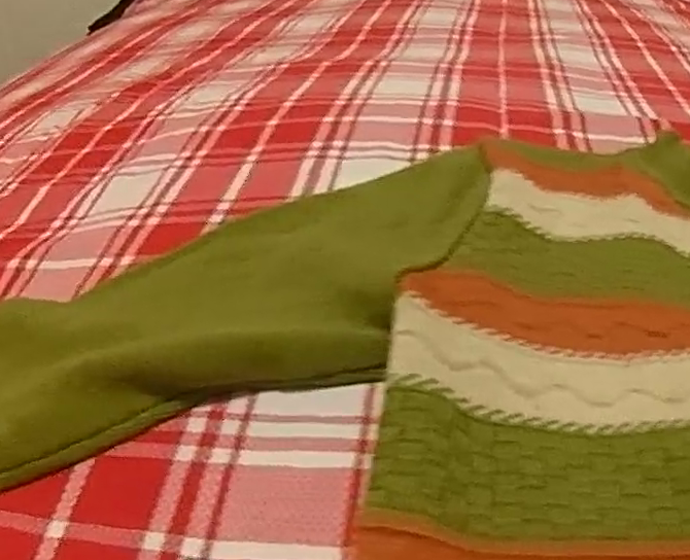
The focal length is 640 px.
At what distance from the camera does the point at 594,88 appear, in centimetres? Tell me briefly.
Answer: In this image, the depth of the point at 594,88 is roughly 51.4 cm.
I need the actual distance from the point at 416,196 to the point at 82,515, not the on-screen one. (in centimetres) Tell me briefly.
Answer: The point at 82,515 lies at a distance from the point at 416,196 of about 22.3 cm.
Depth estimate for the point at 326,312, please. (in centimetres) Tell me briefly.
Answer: The estimated depth of the point at 326,312 from the camera is 25.6 cm.
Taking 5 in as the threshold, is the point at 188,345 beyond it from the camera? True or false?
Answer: True.
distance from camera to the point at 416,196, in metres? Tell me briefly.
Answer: The depth of the point at 416,196 is 0.331 m.
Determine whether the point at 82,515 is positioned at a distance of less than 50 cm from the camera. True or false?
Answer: True.
